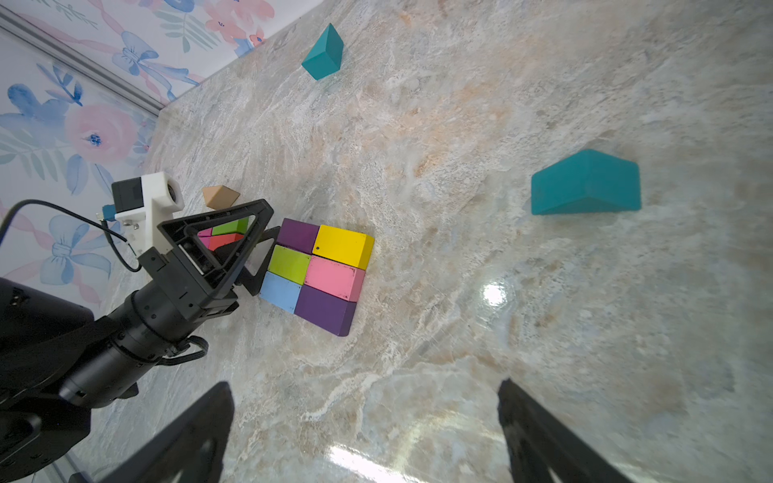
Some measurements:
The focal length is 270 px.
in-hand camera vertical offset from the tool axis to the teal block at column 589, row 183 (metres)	0.04 up
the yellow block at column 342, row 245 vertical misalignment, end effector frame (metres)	0.03 down
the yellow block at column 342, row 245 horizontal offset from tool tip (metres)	0.03 left
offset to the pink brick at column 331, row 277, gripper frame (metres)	0.04 left / 0.06 down / 0.16 forward
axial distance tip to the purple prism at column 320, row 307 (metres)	0.14
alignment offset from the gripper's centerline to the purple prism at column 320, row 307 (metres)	0.05 left / 0.08 down
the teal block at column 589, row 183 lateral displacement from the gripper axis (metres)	0.13 right
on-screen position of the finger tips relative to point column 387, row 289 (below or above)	below
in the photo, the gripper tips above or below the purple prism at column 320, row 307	below
